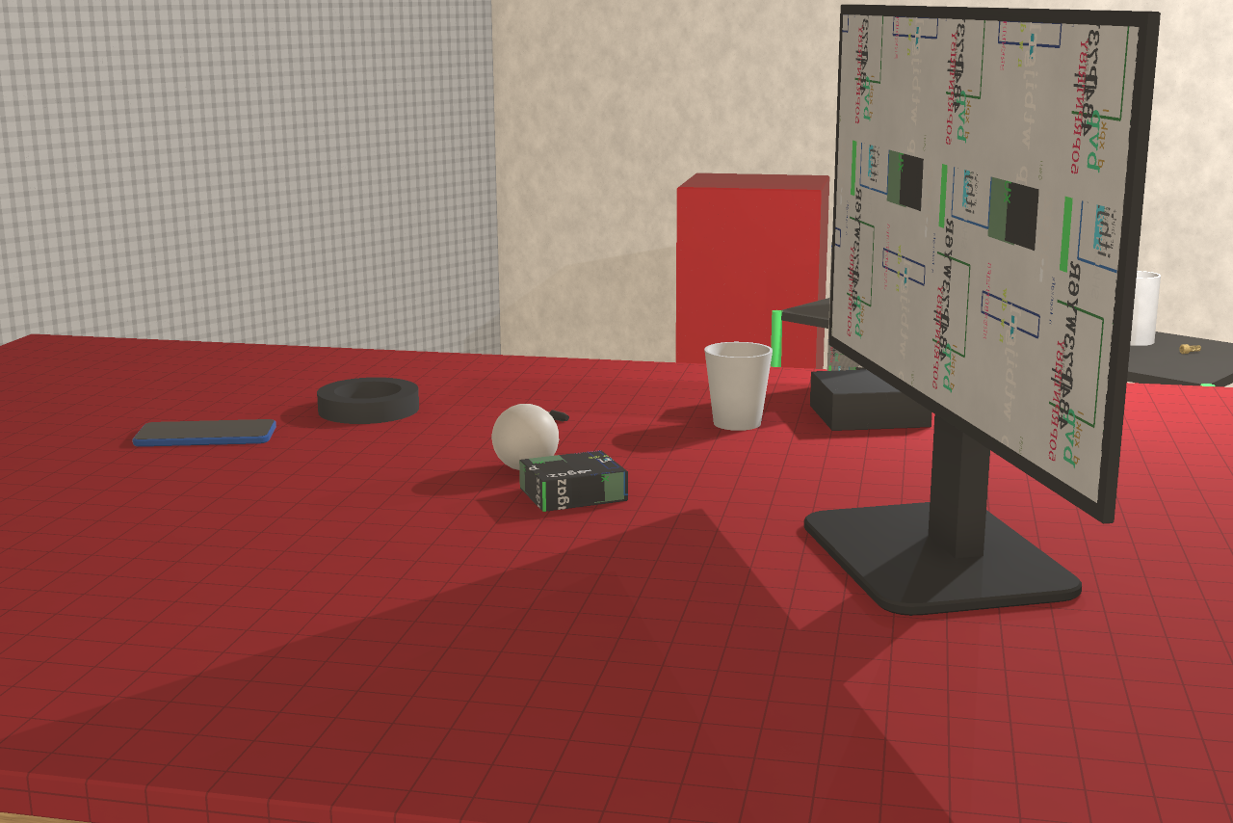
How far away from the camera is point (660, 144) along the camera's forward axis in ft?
15.80

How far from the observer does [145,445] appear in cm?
156.8

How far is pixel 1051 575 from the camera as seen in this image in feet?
3.89

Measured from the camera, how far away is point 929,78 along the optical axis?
1192 millimetres

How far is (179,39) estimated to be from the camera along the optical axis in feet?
14.32

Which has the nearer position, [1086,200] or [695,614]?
[1086,200]

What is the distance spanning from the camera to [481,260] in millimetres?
5400

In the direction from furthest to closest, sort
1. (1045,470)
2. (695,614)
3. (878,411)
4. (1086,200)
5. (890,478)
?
(878,411) > (890,478) > (695,614) > (1045,470) > (1086,200)

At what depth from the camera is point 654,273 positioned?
4948 millimetres

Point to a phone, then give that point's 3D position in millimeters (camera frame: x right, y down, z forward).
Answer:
(205,433), at (-439, 23, 1588)

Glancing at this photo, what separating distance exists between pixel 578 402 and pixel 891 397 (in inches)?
14.27

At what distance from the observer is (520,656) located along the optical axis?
1.07m

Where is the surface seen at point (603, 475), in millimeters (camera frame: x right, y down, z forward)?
(-12, 59, 1379)

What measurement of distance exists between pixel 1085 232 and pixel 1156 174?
2.99 m

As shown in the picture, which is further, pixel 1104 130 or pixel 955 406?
pixel 955 406

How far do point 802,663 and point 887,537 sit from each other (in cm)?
24.7

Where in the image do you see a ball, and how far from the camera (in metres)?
(524, 434), 1.447 metres

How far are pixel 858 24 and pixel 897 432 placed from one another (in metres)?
0.47

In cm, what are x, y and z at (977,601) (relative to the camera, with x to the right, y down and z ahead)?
(27.7, 14.6, 114.3)
